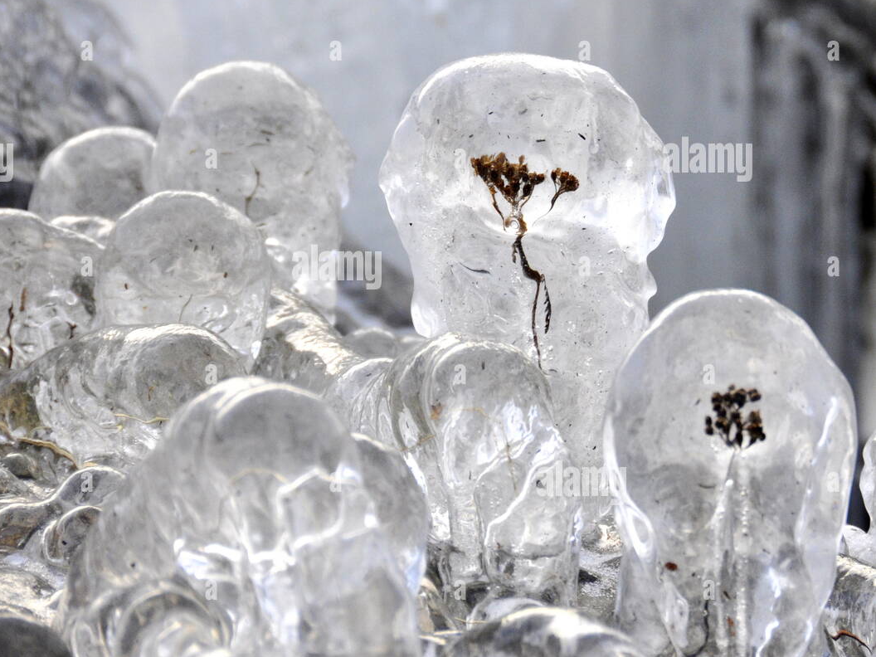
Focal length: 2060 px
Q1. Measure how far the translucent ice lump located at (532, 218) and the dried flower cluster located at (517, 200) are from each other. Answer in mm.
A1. 10mm.

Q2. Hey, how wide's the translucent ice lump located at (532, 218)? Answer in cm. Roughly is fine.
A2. 10cm.

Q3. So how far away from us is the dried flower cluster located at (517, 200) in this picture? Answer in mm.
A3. 730mm.

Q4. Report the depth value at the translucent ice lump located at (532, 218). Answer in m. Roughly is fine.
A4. 0.74m.

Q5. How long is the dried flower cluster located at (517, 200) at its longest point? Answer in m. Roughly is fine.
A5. 0.08m.

